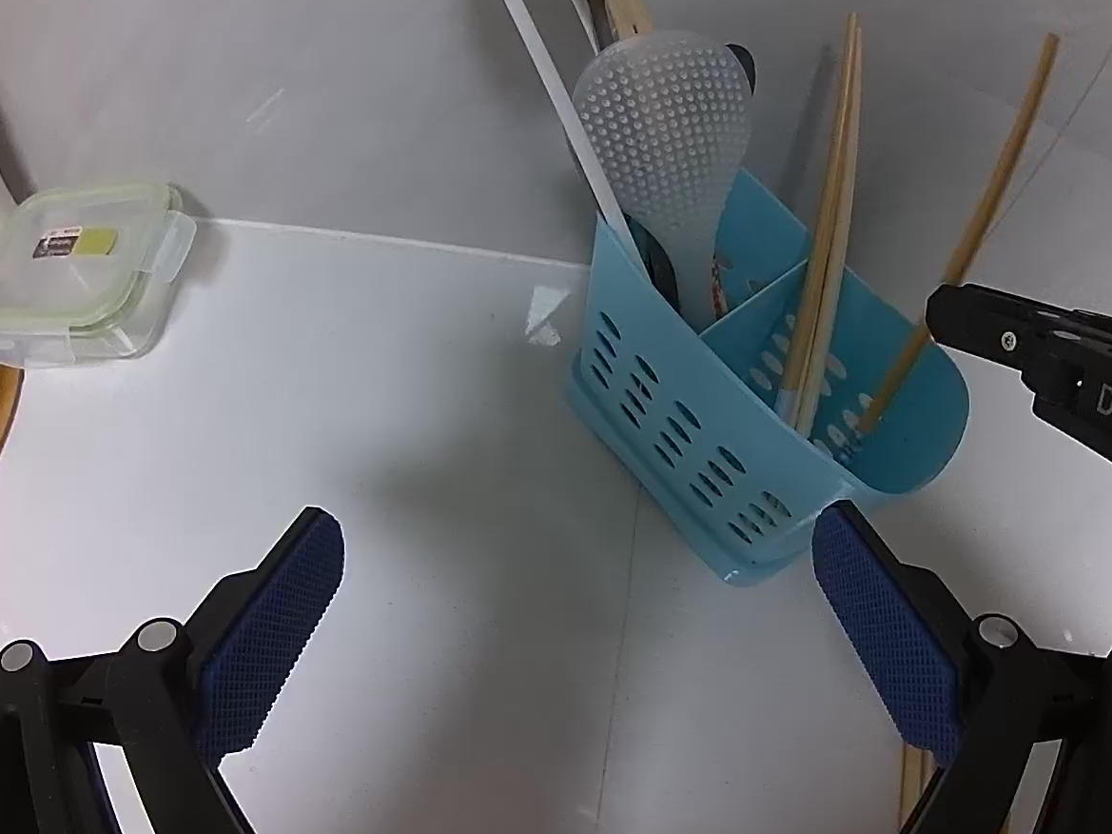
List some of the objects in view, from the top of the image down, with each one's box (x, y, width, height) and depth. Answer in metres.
- wooden chopstick: [776, 12, 83, 413]; 0.232 m
- wooden chopstick: [793, 24, 71, 414]; 0.235 m
- translucent plastic rice paddle: [574, 30, 177, 300]; 0.187 m
- blue plastic utensil basket: [567, 171, 402, 415]; 0.230 m
- wooden chopstick: [898, 742, 25, 86]; 0.221 m

